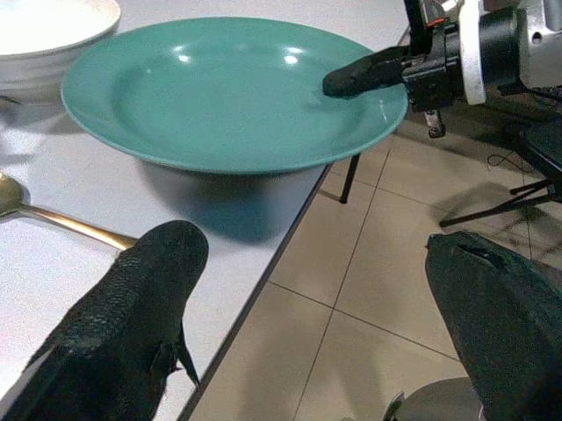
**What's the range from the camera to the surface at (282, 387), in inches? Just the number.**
31.1

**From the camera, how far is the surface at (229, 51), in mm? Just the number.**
315

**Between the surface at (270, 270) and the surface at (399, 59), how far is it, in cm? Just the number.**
16.6

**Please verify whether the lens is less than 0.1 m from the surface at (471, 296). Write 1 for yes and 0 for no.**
1

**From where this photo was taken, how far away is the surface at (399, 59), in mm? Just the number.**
242

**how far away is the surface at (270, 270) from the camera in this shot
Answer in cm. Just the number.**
21.6

